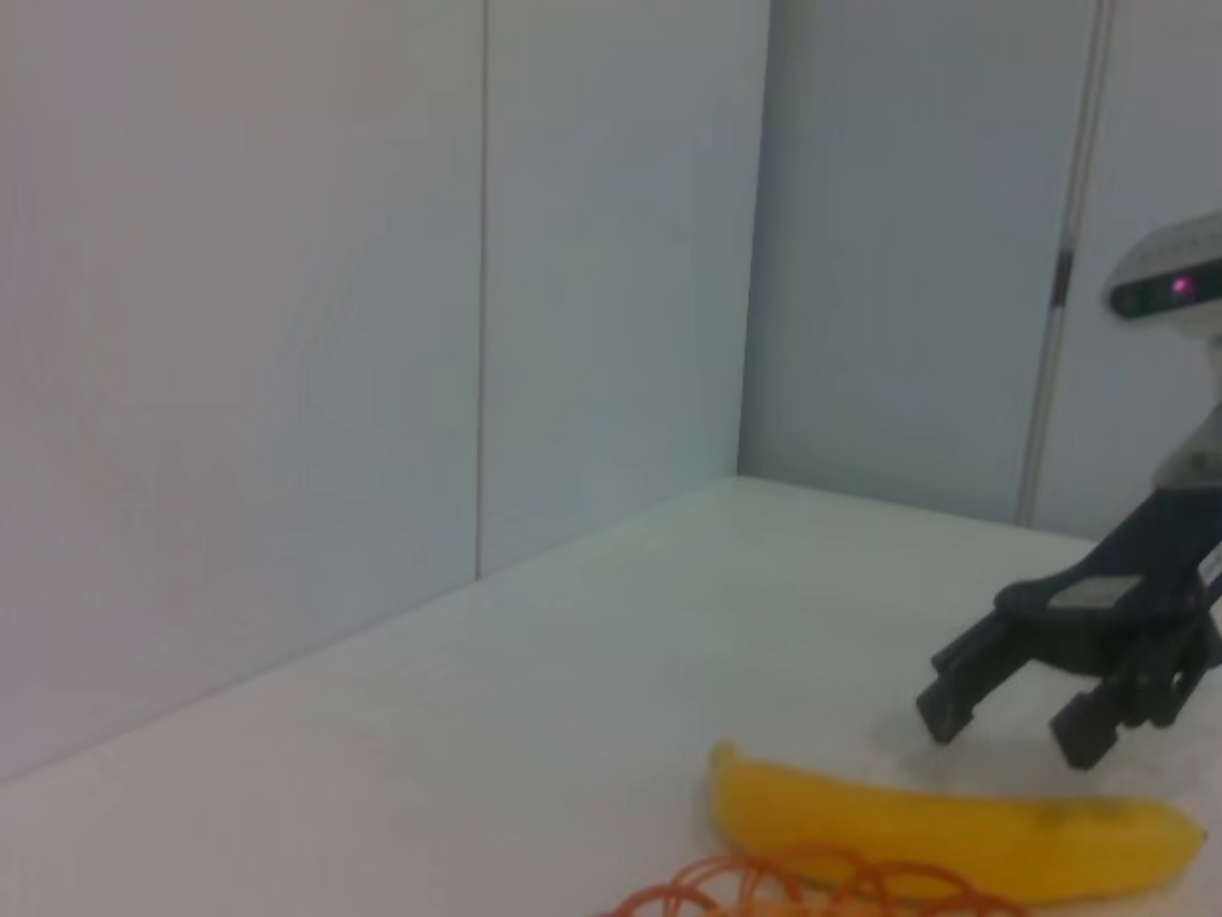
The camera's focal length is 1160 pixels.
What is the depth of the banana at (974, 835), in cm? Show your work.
Physical span ≈ 19.0 cm
Edges: (711, 801), (1186, 864)
Span in the image = √((1186 − 711)² + (864 − 801)²) = 479 px
Depth = focal length × physical span / span in the image = 1160 × 19.0 / 479 = 46.0 cm
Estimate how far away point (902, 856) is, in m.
0.437
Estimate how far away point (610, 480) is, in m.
0.947
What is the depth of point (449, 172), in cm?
69.9
